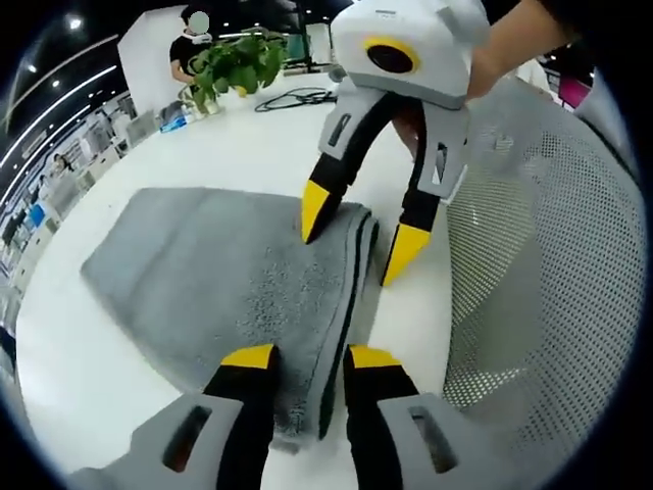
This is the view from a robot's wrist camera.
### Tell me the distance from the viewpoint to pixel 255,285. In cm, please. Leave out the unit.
14.5

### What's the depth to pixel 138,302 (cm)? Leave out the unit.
13.6

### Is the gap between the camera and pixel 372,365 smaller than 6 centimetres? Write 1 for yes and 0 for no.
0

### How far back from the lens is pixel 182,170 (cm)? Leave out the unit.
32.1

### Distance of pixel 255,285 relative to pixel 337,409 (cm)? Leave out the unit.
9.8

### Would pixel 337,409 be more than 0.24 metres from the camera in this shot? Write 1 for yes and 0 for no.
0

